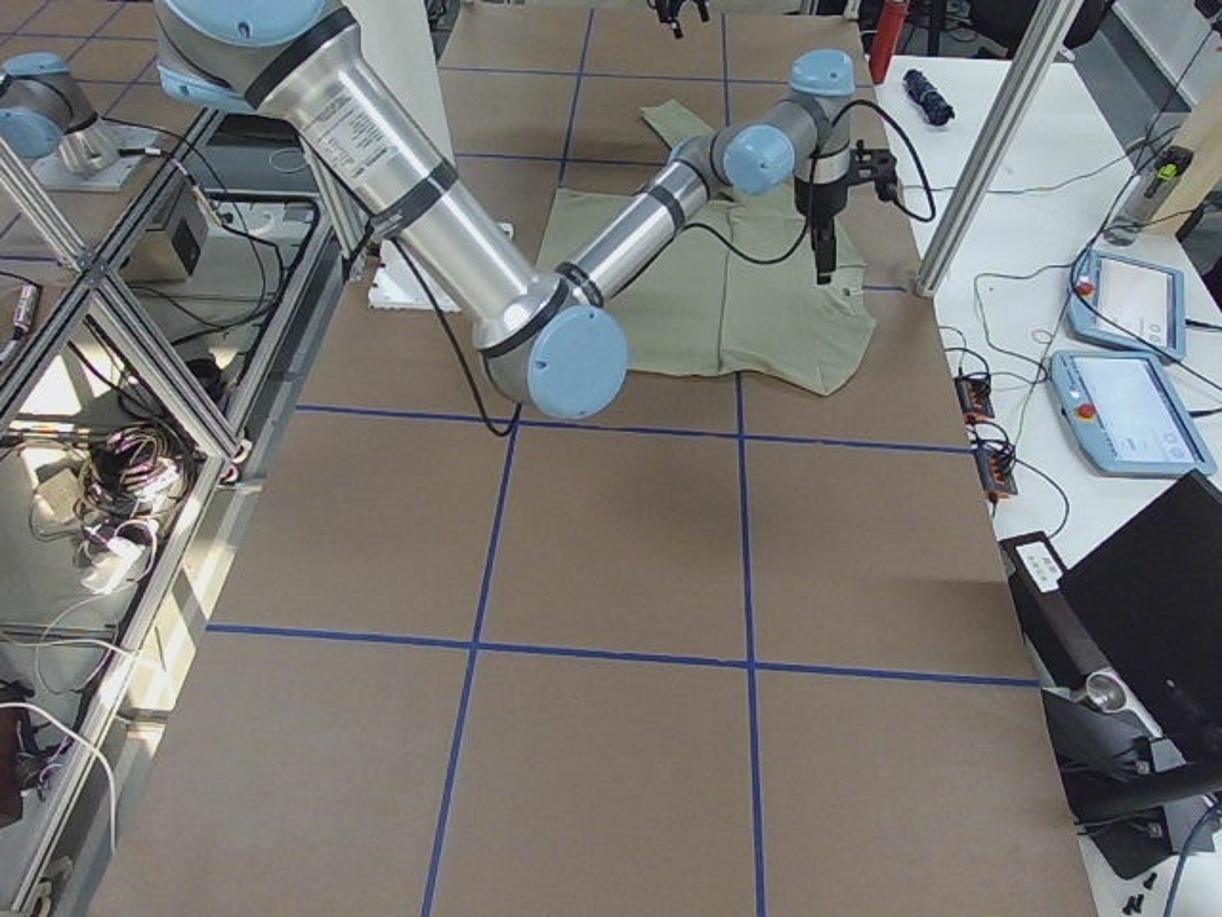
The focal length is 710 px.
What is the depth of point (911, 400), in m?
1.282
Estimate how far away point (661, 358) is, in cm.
134.2
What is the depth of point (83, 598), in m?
1.818
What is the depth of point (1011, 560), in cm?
114.0
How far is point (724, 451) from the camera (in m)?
1.220
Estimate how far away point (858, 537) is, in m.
1.123
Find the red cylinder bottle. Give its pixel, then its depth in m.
(888, 29), 1.992 m
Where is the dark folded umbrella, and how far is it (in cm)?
(938, 111), 196.9 cm
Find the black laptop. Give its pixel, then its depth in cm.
(1127, 642), 92.2 cm
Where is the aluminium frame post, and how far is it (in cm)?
(1007, 132), 113.6 cm
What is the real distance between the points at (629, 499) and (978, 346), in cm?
87.0
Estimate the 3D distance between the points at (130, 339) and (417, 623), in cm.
118.3
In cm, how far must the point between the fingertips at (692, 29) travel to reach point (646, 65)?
33.8
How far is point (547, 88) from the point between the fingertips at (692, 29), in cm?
43.2
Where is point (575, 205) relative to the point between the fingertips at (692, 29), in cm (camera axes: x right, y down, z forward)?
-27.1, 43.3, -5.6
